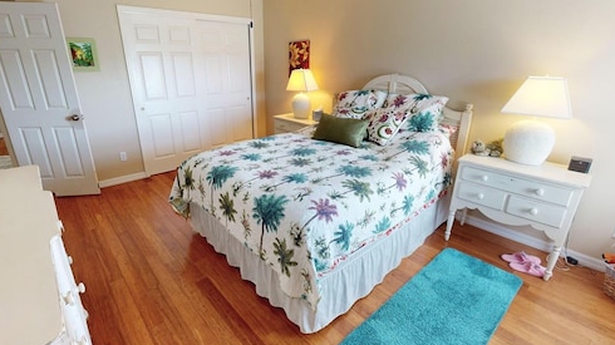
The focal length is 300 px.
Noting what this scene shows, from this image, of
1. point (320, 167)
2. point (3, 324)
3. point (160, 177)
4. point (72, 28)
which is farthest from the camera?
point (160, 177)

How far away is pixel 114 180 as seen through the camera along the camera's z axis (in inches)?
138

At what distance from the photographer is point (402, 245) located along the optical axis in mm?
2218

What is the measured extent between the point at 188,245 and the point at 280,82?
2.77m

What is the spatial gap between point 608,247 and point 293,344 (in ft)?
7.61

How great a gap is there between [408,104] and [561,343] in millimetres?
1861

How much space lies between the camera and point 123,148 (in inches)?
136

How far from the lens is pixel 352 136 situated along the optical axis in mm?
2539

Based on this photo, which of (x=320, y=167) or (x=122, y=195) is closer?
(x=320, y=167)

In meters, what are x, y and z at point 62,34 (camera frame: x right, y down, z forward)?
(-2.31, -1.30, 2.64)

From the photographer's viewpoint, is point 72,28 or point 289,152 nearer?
point 289,152

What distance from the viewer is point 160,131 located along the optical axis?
3711 millimetres

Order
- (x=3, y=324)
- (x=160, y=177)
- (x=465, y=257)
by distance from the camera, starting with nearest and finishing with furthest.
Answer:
(x=3, y=324)
(x=465, y=257)
(x=160, y=177)

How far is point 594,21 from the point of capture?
2067 millimetres

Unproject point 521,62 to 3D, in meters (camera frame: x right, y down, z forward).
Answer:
(1.59, -0.83, 2.38)

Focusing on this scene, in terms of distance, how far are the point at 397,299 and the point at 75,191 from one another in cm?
338

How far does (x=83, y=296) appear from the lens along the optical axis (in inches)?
72.9

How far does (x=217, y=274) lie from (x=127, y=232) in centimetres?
105

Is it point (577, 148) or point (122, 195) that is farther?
point (122, 195)

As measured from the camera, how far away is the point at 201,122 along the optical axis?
4063 millimetres

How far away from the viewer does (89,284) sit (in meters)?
1.95

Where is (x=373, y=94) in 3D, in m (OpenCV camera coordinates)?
(0.63, -0.76, 2.98)

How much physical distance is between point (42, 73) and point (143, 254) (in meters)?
2.07
